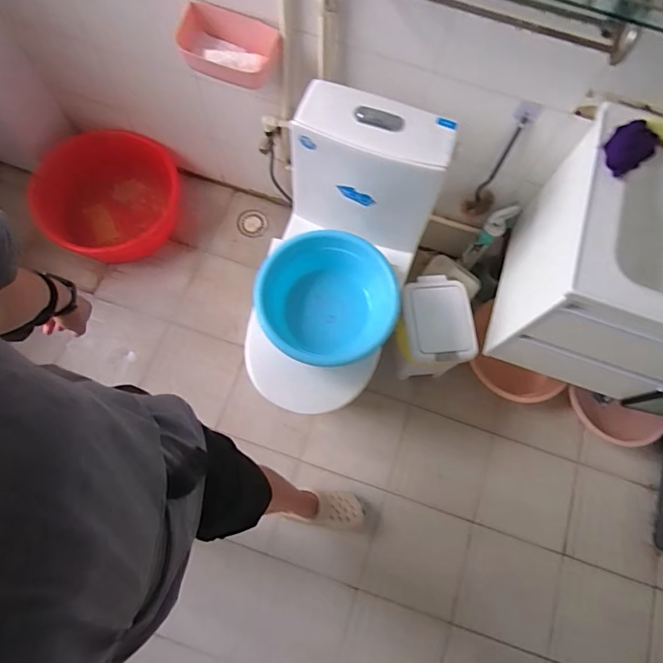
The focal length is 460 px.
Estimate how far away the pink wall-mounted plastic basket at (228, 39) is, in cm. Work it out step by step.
Endpoints: (176, 28), (277, 62)
Real size ≈ 26.1 cm
Size in pixels = sqrt((277 - 176)^2 + (62 - 28)^2) = 107 px
Distance from the camera = focal length * real size / size in pixels = 460 * 26.1 / 107 = 112.2 cm
